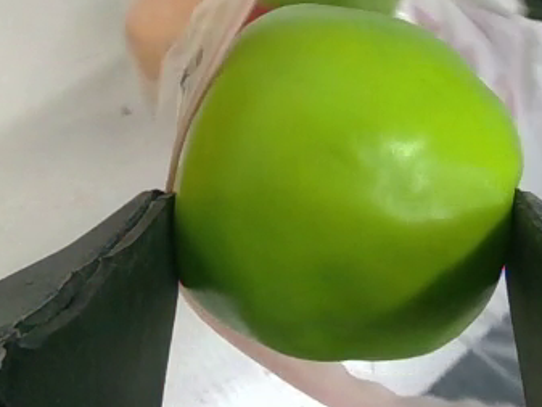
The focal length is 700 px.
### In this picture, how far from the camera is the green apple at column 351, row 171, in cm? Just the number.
12.3

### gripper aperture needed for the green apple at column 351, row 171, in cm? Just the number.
6.3

